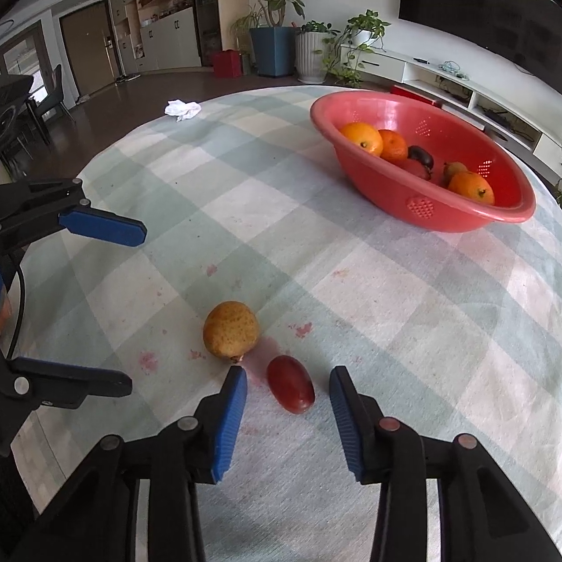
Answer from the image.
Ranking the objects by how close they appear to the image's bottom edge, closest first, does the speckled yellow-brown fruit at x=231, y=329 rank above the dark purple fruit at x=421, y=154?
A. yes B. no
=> A.
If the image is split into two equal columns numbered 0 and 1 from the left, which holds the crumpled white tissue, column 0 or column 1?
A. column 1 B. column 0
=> B.
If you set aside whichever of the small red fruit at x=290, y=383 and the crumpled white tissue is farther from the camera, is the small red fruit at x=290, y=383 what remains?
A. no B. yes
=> B.
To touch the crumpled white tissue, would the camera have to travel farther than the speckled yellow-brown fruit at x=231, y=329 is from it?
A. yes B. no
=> A.
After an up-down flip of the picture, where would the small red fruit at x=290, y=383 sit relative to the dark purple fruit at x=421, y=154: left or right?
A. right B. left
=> B.
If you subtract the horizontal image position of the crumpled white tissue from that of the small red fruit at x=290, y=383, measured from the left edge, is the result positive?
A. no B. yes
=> B.
